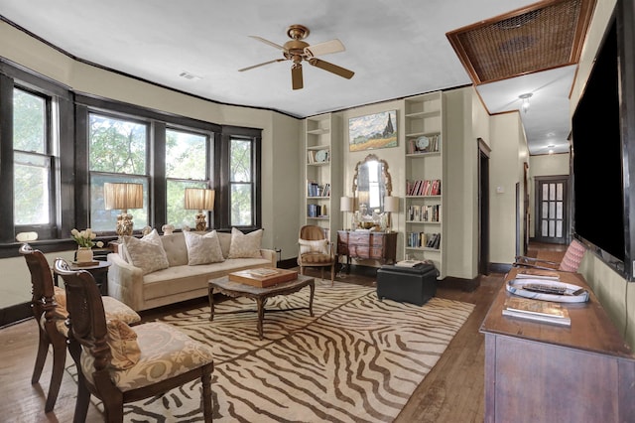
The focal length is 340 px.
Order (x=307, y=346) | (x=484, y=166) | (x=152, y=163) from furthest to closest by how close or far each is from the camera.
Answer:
(x=484, y=166), (x=152, y=163), (x=307, y=346)

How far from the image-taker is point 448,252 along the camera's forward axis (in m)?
5.08

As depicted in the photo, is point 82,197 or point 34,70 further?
point 82,197

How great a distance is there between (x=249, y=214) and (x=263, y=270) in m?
2.73

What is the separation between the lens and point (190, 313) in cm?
382

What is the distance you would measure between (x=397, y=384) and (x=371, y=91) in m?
4.25

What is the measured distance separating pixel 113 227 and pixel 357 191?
12.6ft

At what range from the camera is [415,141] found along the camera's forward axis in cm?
537

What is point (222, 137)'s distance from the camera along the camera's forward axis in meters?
5.88

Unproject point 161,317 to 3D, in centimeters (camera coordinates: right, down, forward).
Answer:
(-172, 116, 369)

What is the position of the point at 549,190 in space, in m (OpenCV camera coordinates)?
(7.37, -0.68, 10.67)

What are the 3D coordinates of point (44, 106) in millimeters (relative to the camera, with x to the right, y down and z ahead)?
(-3189, -1221, 3916)

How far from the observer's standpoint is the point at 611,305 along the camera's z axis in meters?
1.79

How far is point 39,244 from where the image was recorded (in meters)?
3.69

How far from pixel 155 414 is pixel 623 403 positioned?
2218 mm

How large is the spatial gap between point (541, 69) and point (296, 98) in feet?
11.3

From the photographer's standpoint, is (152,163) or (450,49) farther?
(152,163)

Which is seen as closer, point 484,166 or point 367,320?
point 367,320

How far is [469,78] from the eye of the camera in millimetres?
4598

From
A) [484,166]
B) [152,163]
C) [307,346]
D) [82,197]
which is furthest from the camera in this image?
[484,166]

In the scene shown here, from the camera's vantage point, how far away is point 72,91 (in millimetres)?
4113

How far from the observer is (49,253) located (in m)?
3.82

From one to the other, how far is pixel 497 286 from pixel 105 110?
6.10 m
